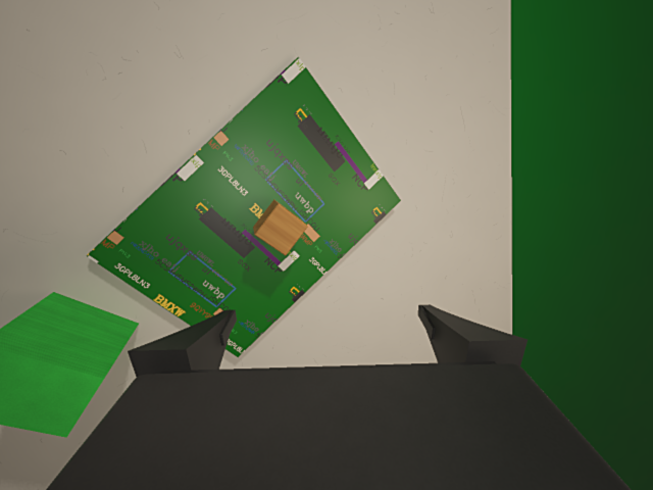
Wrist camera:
the cube located at x=280, y=228 camera distance = 22.9 centimeters
gripper advance to level with the book = 10.5 centimeters
jaw tip to the block located at x=56, y=362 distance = 18.4 centimeters
the spot at x=50, y=302 ahead of fingertips along the tool axis = 5.7 centimeters
